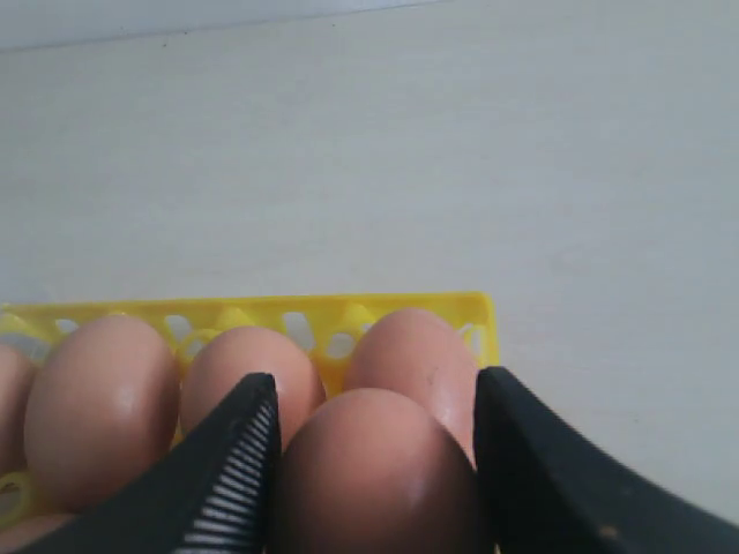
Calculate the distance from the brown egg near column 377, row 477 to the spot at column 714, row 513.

6.0 inches.

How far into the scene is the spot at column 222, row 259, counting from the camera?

10.8 inches.

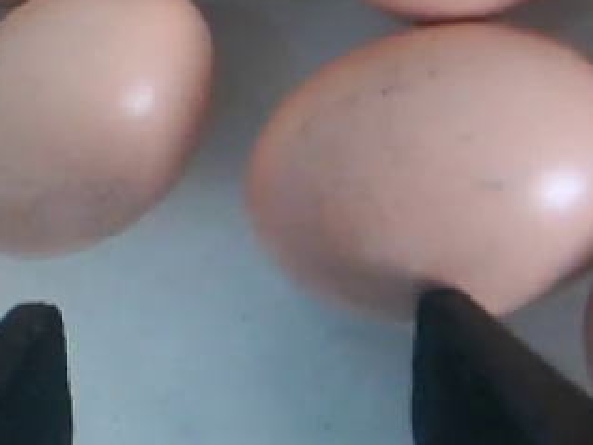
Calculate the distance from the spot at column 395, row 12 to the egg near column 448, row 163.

1.1 inches.

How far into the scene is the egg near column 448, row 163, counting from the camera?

4.7 inches.

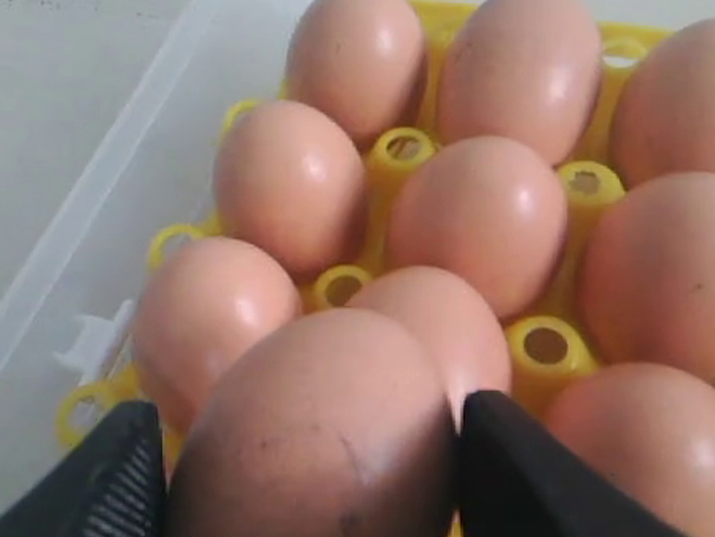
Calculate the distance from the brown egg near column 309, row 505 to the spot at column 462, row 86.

4.8 inches.

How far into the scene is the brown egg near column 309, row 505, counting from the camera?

4.0 inches.

